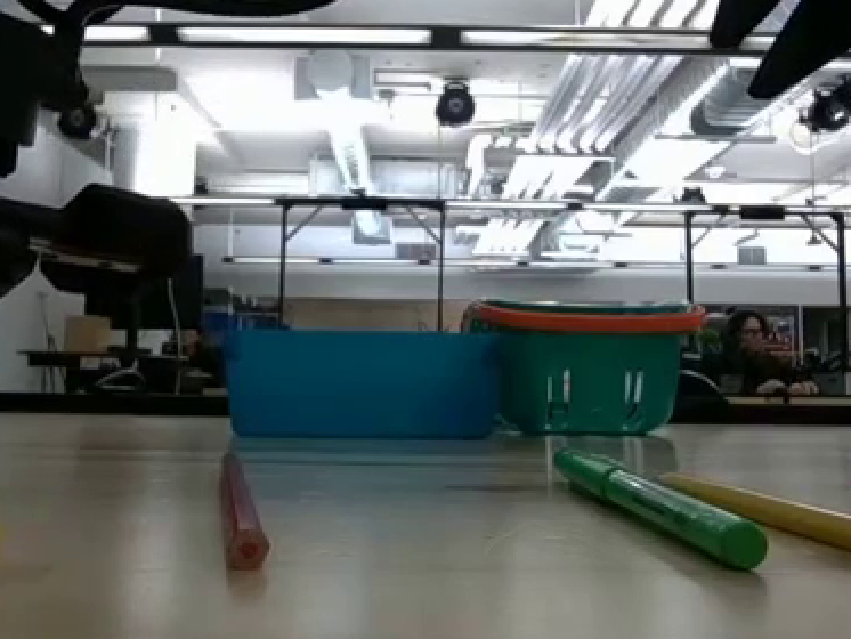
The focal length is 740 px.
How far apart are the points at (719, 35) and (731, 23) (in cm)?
0.5
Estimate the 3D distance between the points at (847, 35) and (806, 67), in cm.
1.7
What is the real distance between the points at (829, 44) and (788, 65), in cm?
1.5
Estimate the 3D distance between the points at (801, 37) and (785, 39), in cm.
0.6
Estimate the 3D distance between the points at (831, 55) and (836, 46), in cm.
0.4
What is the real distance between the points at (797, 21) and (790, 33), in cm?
0.6
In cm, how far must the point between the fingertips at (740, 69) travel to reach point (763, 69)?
1.7
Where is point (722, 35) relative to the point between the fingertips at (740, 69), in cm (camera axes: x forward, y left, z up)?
-1.0, 1.1, 1.0
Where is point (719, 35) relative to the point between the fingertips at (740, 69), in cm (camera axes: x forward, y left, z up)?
-0.9, 1.2, 1.0
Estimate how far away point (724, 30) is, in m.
0.280
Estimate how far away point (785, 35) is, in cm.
30.1
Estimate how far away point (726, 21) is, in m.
0.279
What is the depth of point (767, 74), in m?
0.297
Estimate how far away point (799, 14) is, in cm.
30.3
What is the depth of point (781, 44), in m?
0.300
